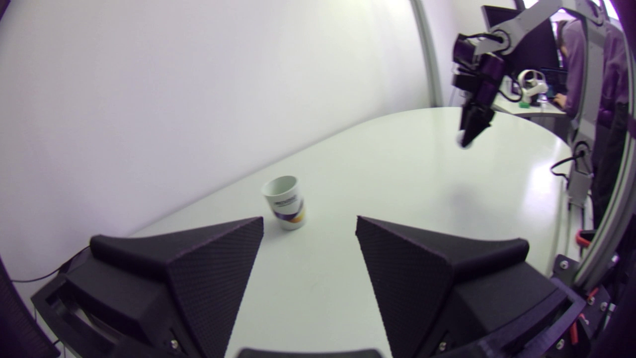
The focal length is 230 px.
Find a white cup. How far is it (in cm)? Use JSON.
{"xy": [285, 198], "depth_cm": 44.5}
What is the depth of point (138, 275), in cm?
4.6
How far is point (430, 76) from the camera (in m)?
0.951
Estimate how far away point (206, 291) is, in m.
0.068
